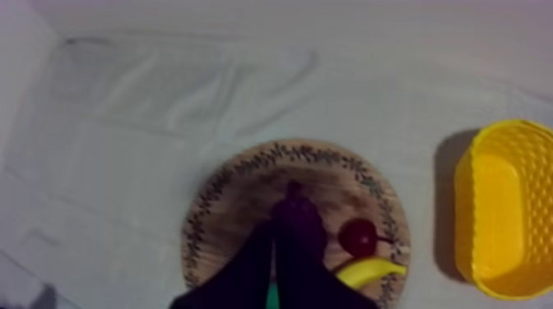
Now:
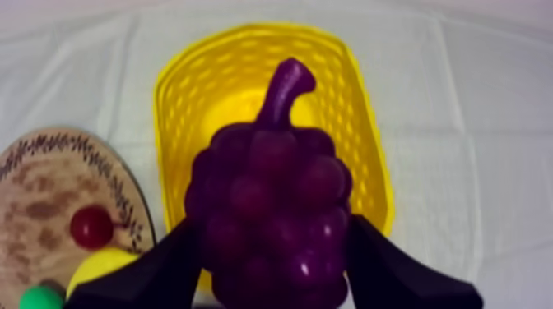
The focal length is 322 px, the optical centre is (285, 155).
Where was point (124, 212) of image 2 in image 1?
[389, 229]
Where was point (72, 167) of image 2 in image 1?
[340, 181]
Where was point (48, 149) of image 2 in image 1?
[314, 158]
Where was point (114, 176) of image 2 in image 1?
[385, 199]
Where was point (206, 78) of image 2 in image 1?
[482, 145]
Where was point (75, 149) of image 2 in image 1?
[346, 167]
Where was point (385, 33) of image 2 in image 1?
out of view
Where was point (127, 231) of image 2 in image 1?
[389, 245]
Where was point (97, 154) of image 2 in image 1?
[370, 177]
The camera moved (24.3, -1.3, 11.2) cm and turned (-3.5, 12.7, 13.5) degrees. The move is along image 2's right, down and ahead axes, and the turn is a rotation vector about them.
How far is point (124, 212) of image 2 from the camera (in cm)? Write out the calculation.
Same point in image 1: (389, 229)
Lens distortion: too large to triangulate
Estimated depth ≈ 32.1 cm
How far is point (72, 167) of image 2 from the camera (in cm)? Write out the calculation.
Same point in image 1: (340, 181)
Lens distortion: too large to triangulate
Estimated depth ≈ 32.9 cm
